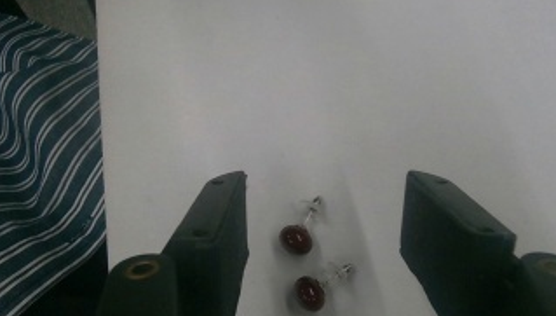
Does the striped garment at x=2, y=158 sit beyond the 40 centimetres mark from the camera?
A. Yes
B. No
B
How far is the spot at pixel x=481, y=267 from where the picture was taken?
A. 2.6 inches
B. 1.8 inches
A
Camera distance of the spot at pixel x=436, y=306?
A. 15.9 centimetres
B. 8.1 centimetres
B
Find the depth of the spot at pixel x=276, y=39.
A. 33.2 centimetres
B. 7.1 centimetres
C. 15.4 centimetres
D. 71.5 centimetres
C
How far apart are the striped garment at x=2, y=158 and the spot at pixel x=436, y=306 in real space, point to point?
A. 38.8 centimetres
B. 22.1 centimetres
B
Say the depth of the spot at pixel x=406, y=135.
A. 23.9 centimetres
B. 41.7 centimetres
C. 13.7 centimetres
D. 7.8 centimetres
C
